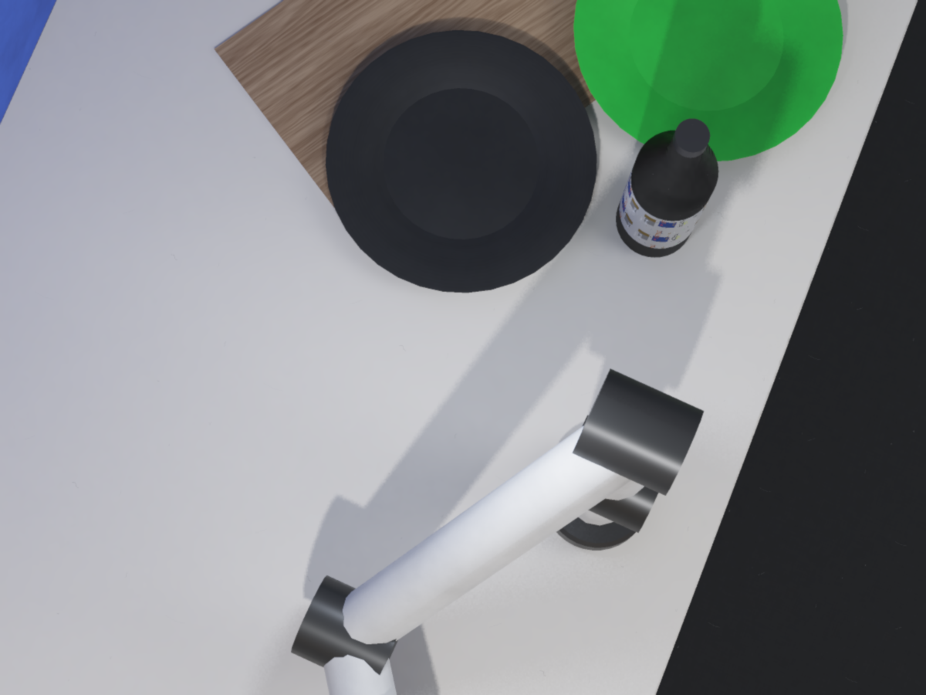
### what is distance of the bottle near (667, 190) to the camera
A rough figure will do.
7 ft from the camera.

### What is the depth value of the plate near (461, 161)? A rough figure will do.
Looks like 7 ft.

### depth from camera for point (617, 59)
A rough figure will do.
I'd estimate 7 ft.

### camera-to-point (912, 357) minus camera-to-point (468, 76)? A rough figure will do.
Something like 3 ft.

### What's the distance from my viewpoint to point (530, 95)? A rough figure will do.
Depth: 7 ft.

### Is point (491, 168) farther from the camera than point (914, 190)? Yes or no?
No.

### Could you estimate how far point (88, 517) is from the camera? A rough figure will do.
I'd estimate 7 ft.

### Measure the plate near (461, 161) to the bottle near (667, 190), straight line. A rough figure will do.
Around 1 ft.

